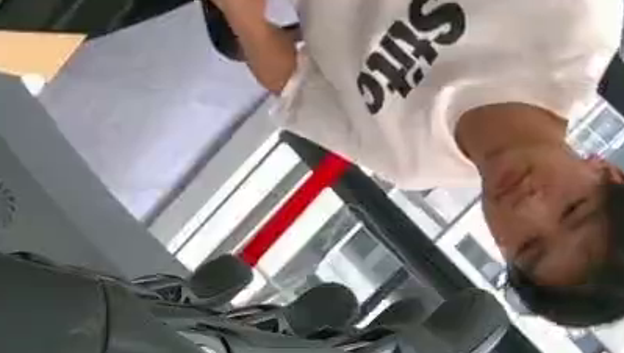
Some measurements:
Operator: The surface at column 299, row 238 to the person at column 471, row 58, how far? A rough figure will do.
Robot: 3.2 metres
Operator: How much distance separates the camera from the surface at column 598, row 344? A rough figure will do.
Robot: 3.4 metres
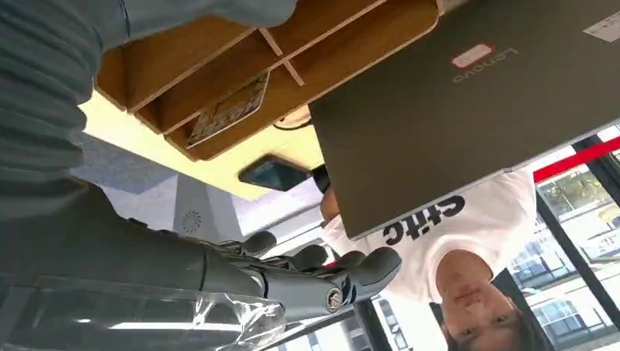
Operator: The patterned card at column 229, row 110 to the surface at column 529, row 128, how far? A rough figure will do.
Robot: 0.2 metres
Operator: How much distance separates the camera from the patterned card at column 229, row 110? A rough figure will do.
Robot: 0.2 metres
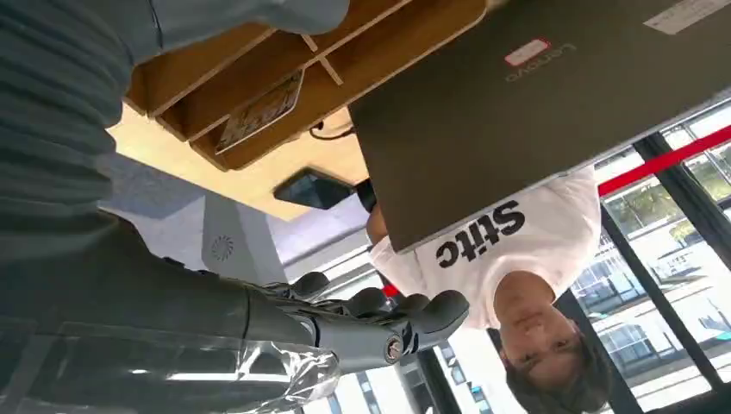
Operator: The surface at column 484, row 366 to the printed card at column 258, row 111, how far? A rough figure will do.
Robot: 3.6 metres
Operator: How much distance separates the camera from the surface at column 660, row 338? A rough figure will do.
Robot: 3.0 metres
